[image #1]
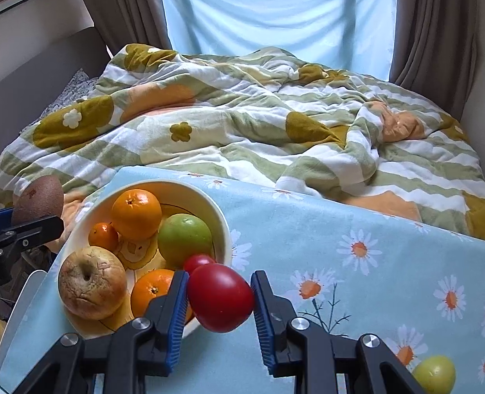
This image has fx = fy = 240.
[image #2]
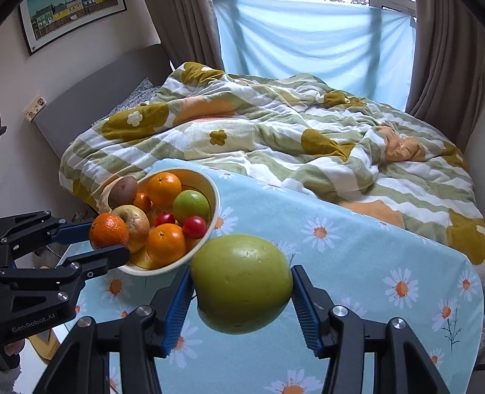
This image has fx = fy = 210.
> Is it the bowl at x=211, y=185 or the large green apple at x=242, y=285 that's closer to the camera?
the large green apple
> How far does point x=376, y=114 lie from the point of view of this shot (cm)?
about 77.7 centimetres
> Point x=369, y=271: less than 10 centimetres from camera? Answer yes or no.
no
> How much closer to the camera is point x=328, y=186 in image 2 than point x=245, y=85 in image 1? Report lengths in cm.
29.6 centimetres
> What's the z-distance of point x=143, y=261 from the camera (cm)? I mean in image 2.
about 27.4 centimetres
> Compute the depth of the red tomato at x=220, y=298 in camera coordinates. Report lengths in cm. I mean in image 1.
about 9.4 centimetres
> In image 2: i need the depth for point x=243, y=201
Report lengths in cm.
about 33.4 centimetres
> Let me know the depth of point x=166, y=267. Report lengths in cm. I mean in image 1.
about 23.3 centimetres
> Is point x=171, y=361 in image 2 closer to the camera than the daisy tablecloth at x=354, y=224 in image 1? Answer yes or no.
yes
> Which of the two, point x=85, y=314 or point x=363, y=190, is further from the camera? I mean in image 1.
point x=363, y=190
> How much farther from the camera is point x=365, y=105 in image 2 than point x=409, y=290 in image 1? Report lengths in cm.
61.5 centimetres
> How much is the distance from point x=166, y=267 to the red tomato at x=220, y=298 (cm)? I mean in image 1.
about 15.8 centimetres
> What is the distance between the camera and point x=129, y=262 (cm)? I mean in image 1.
about 23.9 centimetres
